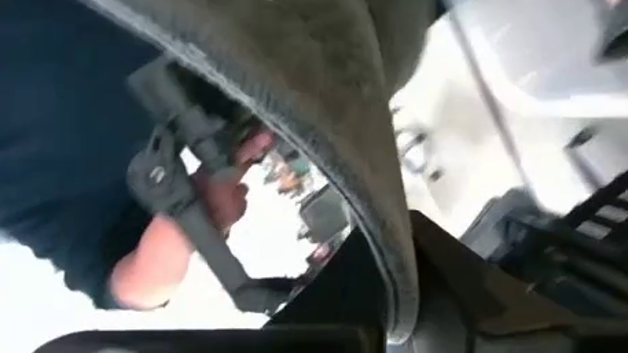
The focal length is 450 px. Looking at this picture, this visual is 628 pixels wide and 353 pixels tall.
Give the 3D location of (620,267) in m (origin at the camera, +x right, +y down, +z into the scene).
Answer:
(0.382, 0.114, 0.523)

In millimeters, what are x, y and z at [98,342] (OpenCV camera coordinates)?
(-17, 13, 37)

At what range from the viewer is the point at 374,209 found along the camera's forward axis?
7.7 centimetres

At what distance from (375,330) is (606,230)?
641mm

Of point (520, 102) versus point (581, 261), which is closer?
point (520, 102)

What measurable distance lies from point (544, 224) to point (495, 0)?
1.541 ft

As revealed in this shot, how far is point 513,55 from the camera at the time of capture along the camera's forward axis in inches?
10.96

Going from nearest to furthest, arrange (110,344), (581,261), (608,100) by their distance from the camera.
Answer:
(110,344) → (608,100) → (581,261)

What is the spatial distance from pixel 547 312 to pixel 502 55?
10.06 inches

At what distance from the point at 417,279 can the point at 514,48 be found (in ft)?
0.822

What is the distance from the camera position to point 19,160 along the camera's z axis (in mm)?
631

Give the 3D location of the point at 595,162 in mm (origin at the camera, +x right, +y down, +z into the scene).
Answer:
(1019, -49, 1512)

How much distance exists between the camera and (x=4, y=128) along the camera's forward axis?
0.616 m

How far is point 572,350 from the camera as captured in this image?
37mm

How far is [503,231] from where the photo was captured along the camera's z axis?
73.6 cm

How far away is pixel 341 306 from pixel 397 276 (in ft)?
0.069

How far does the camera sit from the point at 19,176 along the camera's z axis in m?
0.636

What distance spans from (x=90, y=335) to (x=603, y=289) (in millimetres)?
670

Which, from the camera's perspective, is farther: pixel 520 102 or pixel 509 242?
pixel 509 242

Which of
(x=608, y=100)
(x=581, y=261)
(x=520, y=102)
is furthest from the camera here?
(x=581, y=261)

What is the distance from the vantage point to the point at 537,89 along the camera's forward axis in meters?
0.260

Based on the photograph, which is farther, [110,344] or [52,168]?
[52,168]

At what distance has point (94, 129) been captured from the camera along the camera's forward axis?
2.114ft
